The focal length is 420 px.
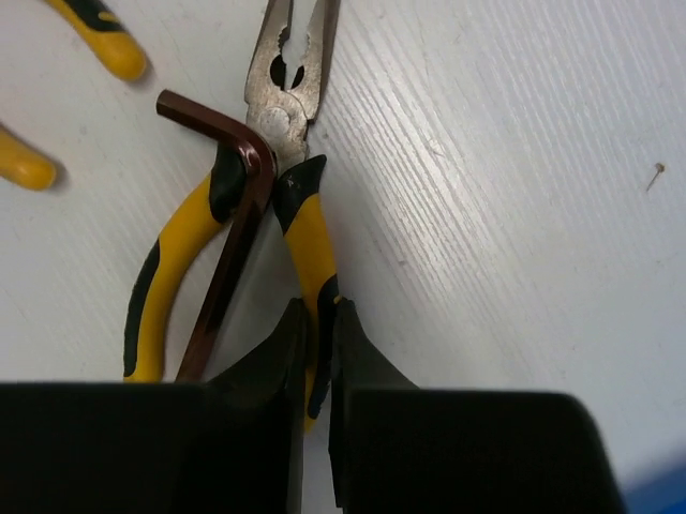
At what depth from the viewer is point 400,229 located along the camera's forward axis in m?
0.145

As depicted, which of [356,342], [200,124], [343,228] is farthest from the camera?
[343,228]

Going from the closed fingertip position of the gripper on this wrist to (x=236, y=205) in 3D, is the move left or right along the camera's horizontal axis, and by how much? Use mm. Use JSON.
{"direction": "left", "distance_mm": 27}

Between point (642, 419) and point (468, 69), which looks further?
point (642, 419)

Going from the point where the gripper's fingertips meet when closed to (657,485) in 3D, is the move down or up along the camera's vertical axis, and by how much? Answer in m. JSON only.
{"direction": "down", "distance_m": 0.069}

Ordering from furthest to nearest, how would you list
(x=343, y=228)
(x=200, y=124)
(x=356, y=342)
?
(x=343, y=228) > (x=200, y=124) > (x=356, y=342)

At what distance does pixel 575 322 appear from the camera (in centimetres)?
15.1

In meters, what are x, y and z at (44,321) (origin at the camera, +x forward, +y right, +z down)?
(0.152, -0.109, 0.021)

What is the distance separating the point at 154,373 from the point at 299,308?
0.202 ft

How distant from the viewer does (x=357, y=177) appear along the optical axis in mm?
142

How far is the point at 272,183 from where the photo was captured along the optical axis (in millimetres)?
130

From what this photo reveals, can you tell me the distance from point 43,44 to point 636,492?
0.265m

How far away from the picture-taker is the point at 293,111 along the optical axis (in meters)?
0.131

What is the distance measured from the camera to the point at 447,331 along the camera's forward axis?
152 millimetres

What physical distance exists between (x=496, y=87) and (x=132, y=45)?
114mm

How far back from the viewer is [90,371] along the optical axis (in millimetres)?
155

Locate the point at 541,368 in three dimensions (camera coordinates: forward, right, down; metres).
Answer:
(0.154, 0.073, 0.039)

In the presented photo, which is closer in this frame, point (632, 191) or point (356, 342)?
point (356, 342)

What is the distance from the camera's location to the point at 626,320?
0.495 ft

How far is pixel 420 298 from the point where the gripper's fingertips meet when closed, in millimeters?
34

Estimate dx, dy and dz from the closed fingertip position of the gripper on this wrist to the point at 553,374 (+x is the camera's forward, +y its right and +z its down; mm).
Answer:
(5, 84, 25)

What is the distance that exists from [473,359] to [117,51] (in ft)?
0.502

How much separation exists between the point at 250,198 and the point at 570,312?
119mm

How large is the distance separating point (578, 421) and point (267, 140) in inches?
4.69

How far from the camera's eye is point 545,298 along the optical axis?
14.9 cm

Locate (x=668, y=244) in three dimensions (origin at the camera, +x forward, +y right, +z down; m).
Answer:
(0.146, 0.114, -0.007)
